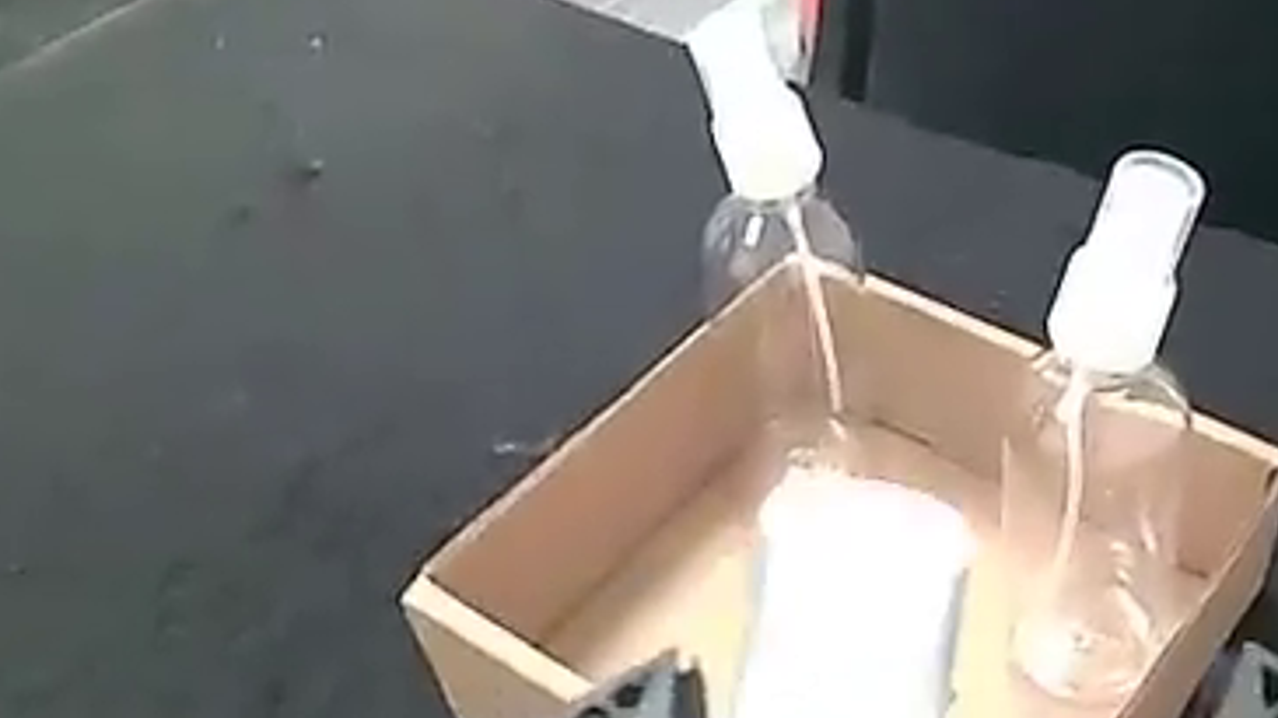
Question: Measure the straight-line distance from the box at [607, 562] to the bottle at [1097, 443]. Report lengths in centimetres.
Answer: 14.2 cm

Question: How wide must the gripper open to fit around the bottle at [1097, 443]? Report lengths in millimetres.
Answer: 37 mm

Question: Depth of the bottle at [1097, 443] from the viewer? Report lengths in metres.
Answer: 0.331 m

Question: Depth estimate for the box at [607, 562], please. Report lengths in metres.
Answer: 0.409 m

